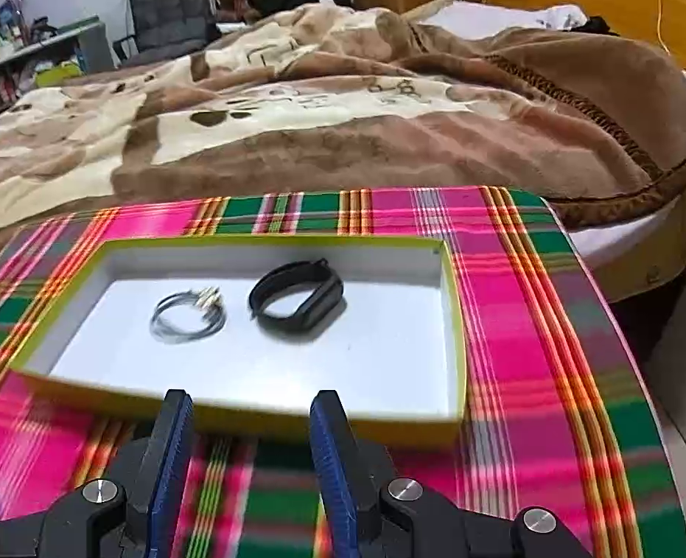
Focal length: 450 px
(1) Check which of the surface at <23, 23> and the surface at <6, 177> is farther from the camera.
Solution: surface at <23, 23>
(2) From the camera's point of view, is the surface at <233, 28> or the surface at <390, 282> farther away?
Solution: surface at <233, 28>
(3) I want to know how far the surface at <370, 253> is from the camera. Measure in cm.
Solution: 33.5
